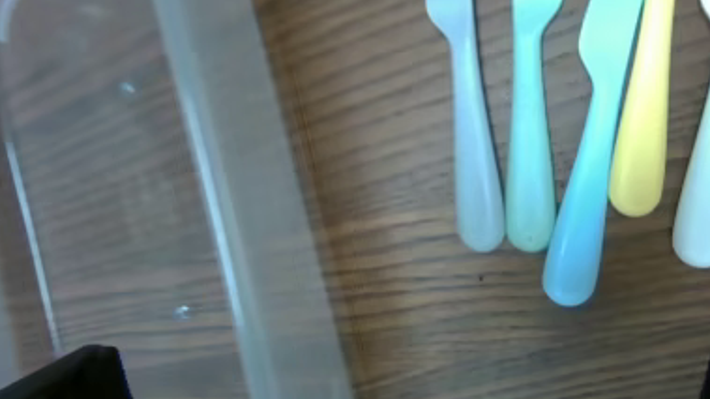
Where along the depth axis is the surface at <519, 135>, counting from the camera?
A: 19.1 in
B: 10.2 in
B
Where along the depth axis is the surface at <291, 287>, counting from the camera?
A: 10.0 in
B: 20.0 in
A
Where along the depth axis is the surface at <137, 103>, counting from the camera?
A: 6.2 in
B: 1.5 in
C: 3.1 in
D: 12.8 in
D
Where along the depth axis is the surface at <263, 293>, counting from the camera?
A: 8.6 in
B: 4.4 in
A
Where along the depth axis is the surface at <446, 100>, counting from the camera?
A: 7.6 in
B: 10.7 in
B
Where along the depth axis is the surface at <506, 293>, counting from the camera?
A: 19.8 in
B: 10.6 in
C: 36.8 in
B
